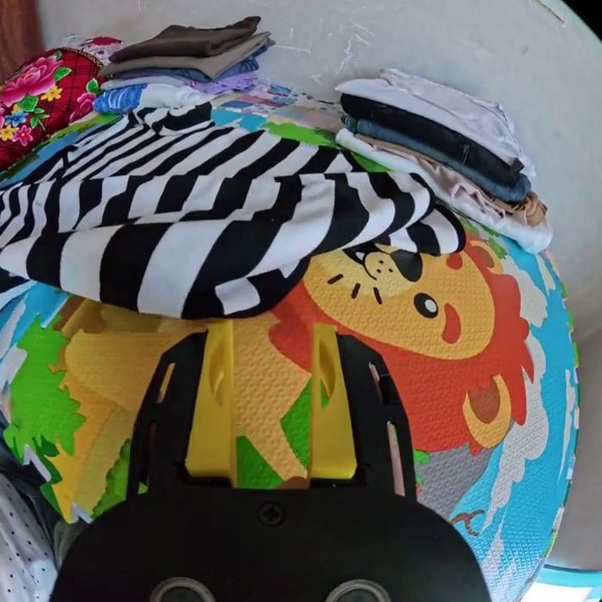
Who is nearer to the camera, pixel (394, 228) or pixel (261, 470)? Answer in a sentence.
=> Pretty sure it's pixel (261, 470).
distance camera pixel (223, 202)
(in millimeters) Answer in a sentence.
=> It's about 350 millimetres away.
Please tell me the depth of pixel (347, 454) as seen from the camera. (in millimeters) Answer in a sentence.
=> It's roughly 61 millimetres from the lens.
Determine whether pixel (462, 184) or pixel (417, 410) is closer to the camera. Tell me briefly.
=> Pixel (417, 410), it seems.
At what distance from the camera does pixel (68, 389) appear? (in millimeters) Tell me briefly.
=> Maybe 179 millimetres.
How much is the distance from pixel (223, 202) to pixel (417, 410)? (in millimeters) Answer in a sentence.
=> The distance is about 380 millimetres.
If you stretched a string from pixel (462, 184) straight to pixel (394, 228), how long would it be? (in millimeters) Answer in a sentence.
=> It's about 269 millimetres.
